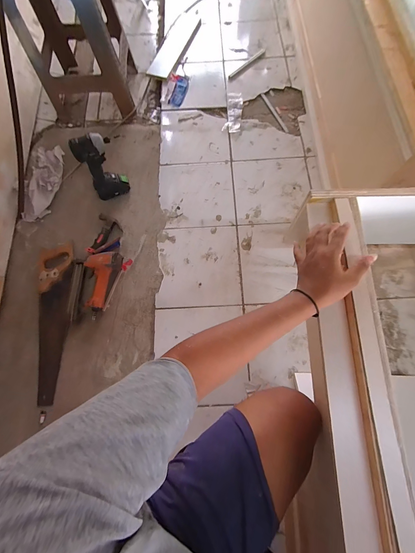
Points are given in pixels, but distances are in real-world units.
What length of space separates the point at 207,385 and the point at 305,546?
1.932ft

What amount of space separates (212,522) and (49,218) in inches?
40.35

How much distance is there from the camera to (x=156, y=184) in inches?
37.20

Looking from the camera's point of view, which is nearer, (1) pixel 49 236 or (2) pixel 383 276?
(2) pixel 383 276

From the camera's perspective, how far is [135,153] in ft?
3.288

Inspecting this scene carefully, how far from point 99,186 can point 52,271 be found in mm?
356

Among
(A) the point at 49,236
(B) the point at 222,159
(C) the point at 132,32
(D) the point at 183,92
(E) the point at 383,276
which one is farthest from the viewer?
(C) the point at 132,32

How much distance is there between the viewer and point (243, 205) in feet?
2.917

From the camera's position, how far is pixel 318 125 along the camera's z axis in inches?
37.68

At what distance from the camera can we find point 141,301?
2.624 ft

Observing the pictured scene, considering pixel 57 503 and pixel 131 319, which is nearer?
pixel 57 503

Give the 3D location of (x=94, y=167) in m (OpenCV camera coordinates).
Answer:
(-0.402, -0.387, 0.819)

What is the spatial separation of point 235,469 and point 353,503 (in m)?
0.167

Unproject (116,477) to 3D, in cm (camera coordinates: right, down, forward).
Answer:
(-6.8, 15.0, 17.2)

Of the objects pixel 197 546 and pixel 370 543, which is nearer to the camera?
pixel 370 543

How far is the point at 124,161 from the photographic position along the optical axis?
3.303 feet

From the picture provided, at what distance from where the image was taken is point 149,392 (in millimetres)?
248

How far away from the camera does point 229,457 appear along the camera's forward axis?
39.4 centimetres

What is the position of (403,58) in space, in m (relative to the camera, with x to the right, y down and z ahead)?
(0.462, -0.514, 0.545)

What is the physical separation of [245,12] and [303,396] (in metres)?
1.855

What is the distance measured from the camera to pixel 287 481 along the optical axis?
1.356ft

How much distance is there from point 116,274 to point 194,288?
0.927 ft

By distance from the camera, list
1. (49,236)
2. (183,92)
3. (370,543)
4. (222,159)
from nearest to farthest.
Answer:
(370,543), (49,236), (222,159), (183,92)
